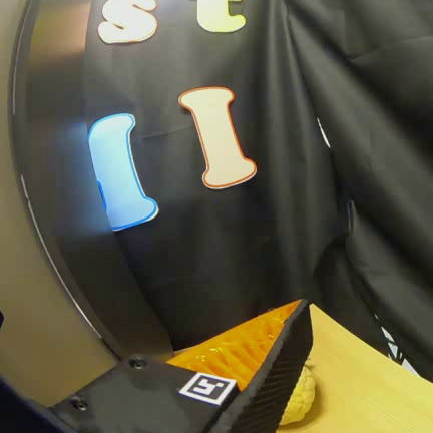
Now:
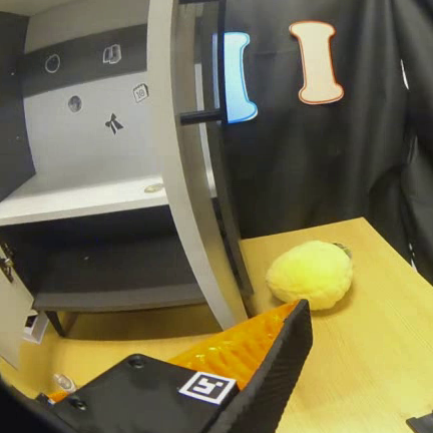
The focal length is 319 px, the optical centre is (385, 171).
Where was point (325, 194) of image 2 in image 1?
[264, 287]
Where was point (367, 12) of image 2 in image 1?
[269, 67]
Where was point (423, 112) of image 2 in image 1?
[352, 172]
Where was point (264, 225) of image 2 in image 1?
[200, 329]
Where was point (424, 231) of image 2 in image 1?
[387, 301]
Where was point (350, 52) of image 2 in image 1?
[256, 117]
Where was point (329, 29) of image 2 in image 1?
[226, 94]
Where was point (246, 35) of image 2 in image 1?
[130, 116]
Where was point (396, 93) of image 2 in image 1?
[318, 156]
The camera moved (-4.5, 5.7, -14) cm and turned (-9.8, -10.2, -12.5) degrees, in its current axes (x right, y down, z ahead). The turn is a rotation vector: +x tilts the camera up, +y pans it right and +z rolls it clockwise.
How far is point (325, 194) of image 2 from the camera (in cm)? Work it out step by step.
Same point in image 1: (264, 287)
Lens distortion: too large to triangulate
Depth by eye ≈ 104.8 cm
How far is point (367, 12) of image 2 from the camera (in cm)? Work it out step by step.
Same point in image 1: (269, 67)
Lens distortion: too large to triangulate
Depth by eye ≈ 103.5 cm
